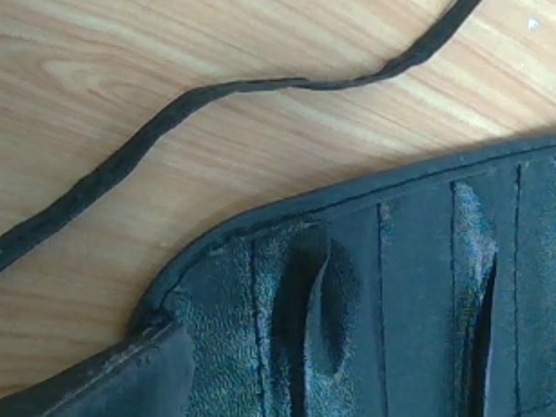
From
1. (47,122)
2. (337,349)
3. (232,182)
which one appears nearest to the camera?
(47,122)

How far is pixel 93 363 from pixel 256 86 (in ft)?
0.205

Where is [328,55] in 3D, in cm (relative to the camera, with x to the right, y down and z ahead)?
(1.1, -3.2, 16.9)

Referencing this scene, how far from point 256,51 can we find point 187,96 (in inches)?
0.70

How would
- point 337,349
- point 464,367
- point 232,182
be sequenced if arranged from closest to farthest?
1. point 232,182
2. point 337,349
3. point 464,367

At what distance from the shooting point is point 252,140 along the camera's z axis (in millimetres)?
160

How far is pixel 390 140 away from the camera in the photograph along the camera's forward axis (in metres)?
0.185

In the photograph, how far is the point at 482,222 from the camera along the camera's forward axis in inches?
8.17

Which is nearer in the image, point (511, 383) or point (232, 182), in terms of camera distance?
point (232, 182)

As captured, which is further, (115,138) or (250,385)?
(250,385)

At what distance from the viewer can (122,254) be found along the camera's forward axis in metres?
0.145

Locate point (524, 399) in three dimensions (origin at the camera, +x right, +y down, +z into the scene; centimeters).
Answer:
(7.8, 6.1, 23.6)

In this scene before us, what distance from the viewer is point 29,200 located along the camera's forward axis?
0.134 meters

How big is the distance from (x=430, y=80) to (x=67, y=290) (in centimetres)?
9.9

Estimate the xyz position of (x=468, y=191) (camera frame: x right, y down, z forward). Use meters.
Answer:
(0.050, -0.005, 0.201)

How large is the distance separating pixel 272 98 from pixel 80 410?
0.253ft

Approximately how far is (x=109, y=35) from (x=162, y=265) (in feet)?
0.138

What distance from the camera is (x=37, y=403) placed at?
0.106 metres

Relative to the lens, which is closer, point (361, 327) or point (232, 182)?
point (232, 182)

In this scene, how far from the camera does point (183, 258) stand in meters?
0.151

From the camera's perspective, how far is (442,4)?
0.188 m

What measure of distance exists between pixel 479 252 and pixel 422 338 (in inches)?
1.16

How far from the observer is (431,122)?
192 millimetres
